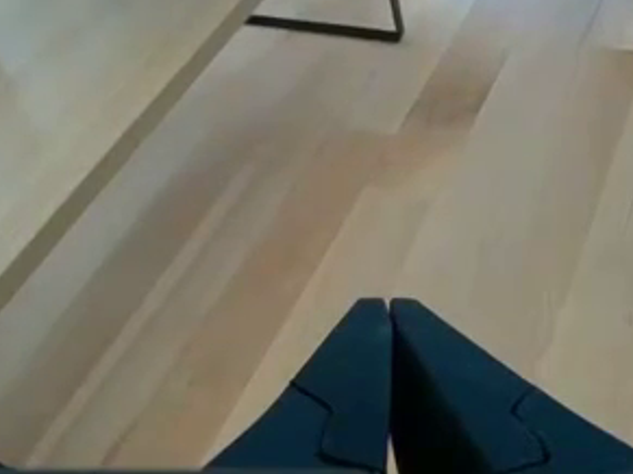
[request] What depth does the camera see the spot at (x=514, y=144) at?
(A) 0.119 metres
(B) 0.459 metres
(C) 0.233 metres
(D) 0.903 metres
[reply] (B) 0.459 metres
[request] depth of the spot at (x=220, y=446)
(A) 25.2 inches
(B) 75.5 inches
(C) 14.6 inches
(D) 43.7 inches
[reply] (C) 14.6 inches
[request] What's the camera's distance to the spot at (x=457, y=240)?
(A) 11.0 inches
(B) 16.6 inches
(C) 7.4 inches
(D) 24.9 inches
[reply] (B) 16.6 inches
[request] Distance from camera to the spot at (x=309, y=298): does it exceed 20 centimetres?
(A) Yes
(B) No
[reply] (A) Yes
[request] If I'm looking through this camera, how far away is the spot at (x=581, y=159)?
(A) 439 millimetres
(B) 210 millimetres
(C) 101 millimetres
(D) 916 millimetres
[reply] (A) 439 millimetres
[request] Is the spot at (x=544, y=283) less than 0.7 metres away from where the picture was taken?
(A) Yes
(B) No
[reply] (A) Yes
